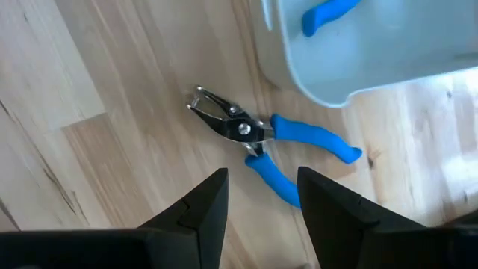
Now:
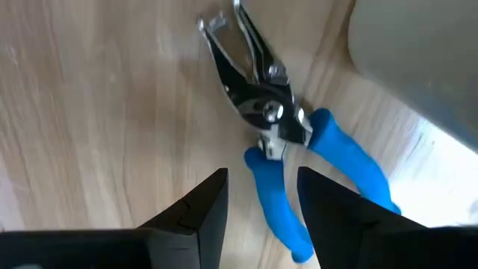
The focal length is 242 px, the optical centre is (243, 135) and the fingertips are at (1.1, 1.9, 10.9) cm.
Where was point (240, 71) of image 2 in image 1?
[217, 117]
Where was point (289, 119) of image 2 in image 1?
[255, 129]
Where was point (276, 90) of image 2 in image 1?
[240, 117]
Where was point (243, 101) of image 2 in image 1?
[226, 130]
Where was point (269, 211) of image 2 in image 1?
[279, 190]
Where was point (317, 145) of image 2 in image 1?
[279, 133]
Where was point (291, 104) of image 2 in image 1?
[252, 121]
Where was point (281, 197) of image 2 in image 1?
[279, 175]
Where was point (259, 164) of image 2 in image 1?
[255, 162]
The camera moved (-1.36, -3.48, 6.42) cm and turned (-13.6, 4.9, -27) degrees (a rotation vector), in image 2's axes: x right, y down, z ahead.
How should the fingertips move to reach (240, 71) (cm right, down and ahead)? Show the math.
Same point in image 1: (217, 117)
Lens distortion: small
Without the rotation = (217, 117) rotated by (13.6, -4.9, 27) degrees = (220, 43)
Shift in y = 43 − 71 = -28 px
Pixels from centre = 43 − 135 = -92 px
Depth = (focal length × move down − pixels from centre × move ahead) ÷ shift = (242 × (-3.48) − (-92) × 6.42) ÷ (-28) = (-842.16 − (-590.64)) ÷ (-28) = -251.52 ÷ (-28) = 9.0 cm
Right of the camera = (x − centre x) × depth ÷ focal length = (240 − 243) × 9.0 ÷ 242 = -0.1 cm
Down from the camera = (y − centre y) × depth ÷ focal length = (71 − 135) × 9.0 ÷ 242 = -2.4 cm
Offset = (right, down, depth) − fingertips = (-0.1, -2.4, 9.0) − (1.1, 1.9, 10.9) = (-1.2, -4.3, -1.9) cm
Would closing now pinch that exact spot? no
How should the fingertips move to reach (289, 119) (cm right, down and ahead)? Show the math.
Same point in image 1: (255, 129)
Lens distortion: small
Without the rotation = (255, 129) rotated by (13.6, -4.9, 27) degrees = (250, 74)
Shift in y = 74 − 119 = -45 px
Pixels from centre = 74 − 135 = -61 px
Depth = (focal length × move down − pixels from centre × move ahead) ÷ shift = (242 × (-3.48) − (-61) × 6.42) ÷ (-45) = (-842.16 − (-391.62)) ÷ (-45) = -450.54 ÷ (-45) = 10.0 cm
Right of the camera = (x − centre x) × depth ÷ focal length = (289 − 243) × 10.0 ÷ 242 = 1.9 cm
Down from the camera = (y − centre y) × depth ÷ focal length = (119 − 135) × 10.0 ÷ 242 = -0.7 cm
Offset = (right, down, depth) − fingertips = (1.9, -0.7, 10.0) − (1.1, 1.9, 10.9) = (0.8, -2.6, -0.9) cm
Would closing now pinch that exact spot? no
